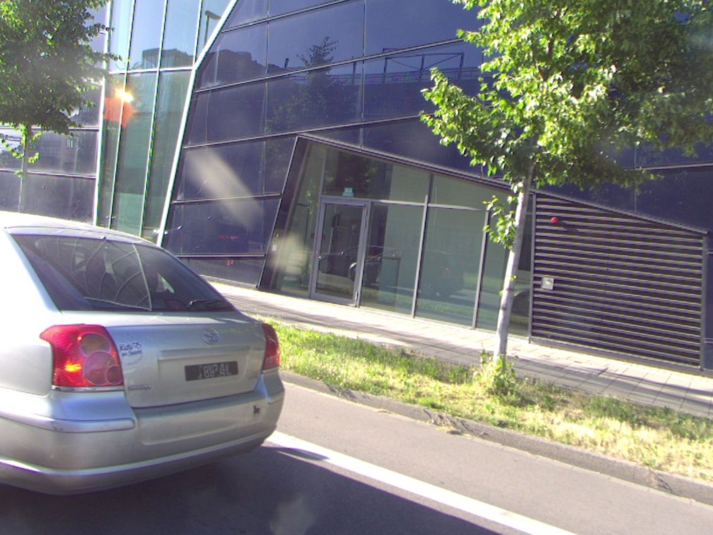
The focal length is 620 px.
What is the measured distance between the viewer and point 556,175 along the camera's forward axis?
291 inches

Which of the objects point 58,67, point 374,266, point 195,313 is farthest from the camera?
point 374,266

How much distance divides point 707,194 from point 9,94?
11.7 meters

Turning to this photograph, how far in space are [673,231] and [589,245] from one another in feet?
4.39

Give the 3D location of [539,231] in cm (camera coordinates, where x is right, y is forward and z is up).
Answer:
(333, 1128, 63)

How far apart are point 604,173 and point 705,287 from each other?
166 inches

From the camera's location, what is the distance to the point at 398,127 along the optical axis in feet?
41.9

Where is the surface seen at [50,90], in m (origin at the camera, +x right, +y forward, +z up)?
(-5.54, 11.26, 3.08)

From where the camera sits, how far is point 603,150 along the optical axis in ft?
19.5

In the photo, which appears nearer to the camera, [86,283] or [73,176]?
[86,283]

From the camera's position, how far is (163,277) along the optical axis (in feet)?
13.1

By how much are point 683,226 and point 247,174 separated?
372 inches

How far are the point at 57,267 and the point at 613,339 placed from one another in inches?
366

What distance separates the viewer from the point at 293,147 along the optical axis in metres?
14.2

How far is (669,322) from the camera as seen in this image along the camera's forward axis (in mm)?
12016

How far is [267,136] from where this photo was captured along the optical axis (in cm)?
1464

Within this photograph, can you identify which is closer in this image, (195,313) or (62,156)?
(195,313)

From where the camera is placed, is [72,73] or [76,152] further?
[76,152]

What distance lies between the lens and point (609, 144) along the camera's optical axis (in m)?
6.01

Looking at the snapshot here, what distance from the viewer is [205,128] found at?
619 inches

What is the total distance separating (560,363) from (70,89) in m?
10.8

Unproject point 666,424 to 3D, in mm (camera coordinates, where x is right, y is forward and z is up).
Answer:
(3326, 6662, -1620)

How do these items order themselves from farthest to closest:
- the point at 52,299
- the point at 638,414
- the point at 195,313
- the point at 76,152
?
the point at 76,152
the point at 638,414
the point at 195,313
the point at 52,299
